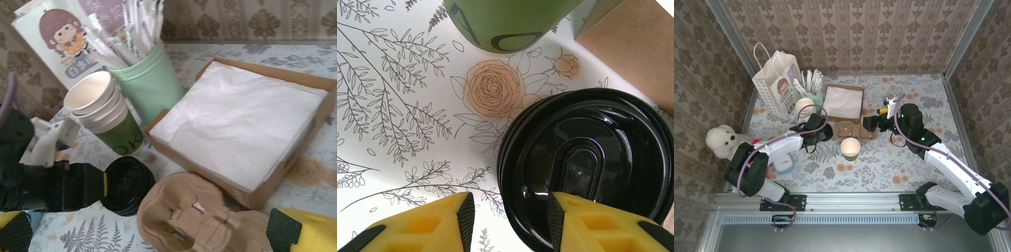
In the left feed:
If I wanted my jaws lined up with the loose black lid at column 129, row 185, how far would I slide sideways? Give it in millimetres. Looks like 27 millimetres to the left.
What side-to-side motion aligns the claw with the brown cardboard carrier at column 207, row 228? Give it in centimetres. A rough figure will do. My estimate is 7 centimetres to the right.
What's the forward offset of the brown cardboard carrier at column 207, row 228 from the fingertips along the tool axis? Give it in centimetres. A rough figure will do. 14 centimetres forward.
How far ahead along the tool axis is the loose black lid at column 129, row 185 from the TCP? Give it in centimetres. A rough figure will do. About 25 centimetres, forward only.
